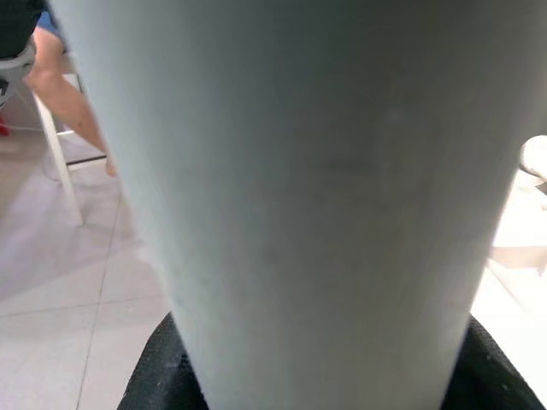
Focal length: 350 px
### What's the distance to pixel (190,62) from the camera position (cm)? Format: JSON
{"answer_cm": 4.1}

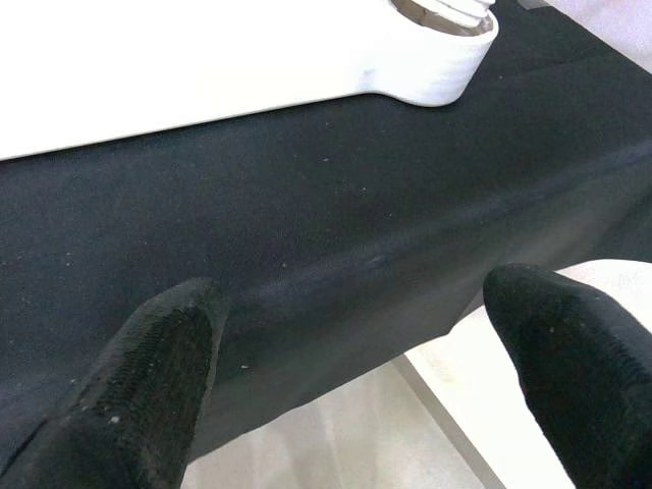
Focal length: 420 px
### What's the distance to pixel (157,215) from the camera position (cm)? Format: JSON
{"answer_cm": 16.7}

